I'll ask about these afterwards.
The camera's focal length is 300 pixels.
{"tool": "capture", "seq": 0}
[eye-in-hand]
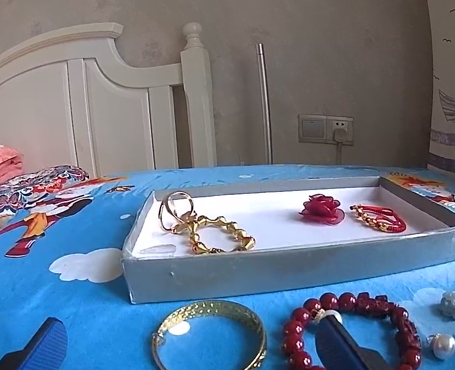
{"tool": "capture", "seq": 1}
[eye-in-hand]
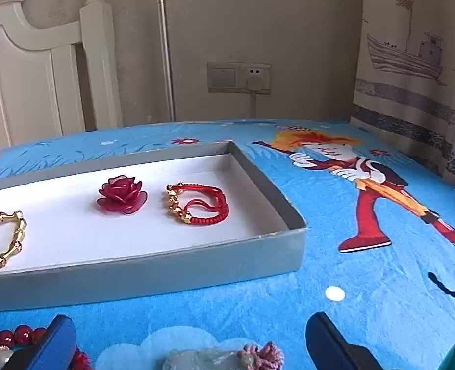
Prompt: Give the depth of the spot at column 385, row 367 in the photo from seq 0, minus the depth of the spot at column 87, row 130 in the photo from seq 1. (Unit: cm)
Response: -79.3

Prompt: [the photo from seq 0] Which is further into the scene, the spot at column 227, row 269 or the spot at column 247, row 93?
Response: spot at column 247, row 93

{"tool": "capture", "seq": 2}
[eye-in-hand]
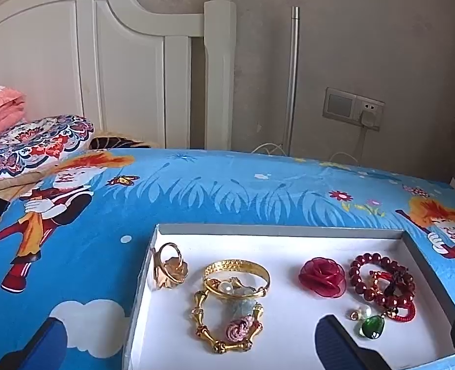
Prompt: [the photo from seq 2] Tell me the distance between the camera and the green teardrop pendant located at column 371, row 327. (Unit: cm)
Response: 22.1

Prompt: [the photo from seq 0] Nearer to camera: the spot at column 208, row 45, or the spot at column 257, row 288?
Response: spot at column 257, row 288

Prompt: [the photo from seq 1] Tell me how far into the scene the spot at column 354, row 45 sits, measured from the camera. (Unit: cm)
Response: 76.2

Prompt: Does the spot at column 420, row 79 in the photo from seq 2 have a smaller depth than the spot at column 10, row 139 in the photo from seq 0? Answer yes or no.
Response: Yes

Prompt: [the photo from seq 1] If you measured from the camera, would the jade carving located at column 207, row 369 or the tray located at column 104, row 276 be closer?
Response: jade carving

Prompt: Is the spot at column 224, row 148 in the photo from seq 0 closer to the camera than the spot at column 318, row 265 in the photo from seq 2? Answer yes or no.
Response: No

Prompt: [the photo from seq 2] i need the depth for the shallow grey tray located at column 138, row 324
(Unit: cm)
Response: 20.1

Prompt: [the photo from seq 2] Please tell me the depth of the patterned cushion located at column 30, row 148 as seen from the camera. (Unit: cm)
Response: 60.9

